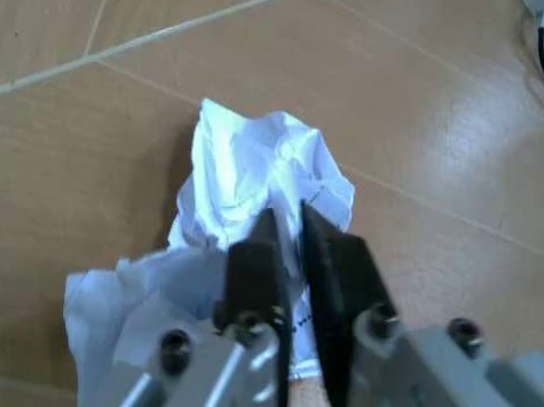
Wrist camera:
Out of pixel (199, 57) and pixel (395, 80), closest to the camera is pixel (199, 57).
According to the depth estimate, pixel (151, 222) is 19.2 cm from the camera.
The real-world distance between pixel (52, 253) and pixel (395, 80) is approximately 29.1 cm.
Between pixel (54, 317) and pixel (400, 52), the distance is 33.1 cm.
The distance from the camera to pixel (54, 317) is 15.6 cm.
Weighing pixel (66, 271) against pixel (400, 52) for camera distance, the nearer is pixel (66, 271).
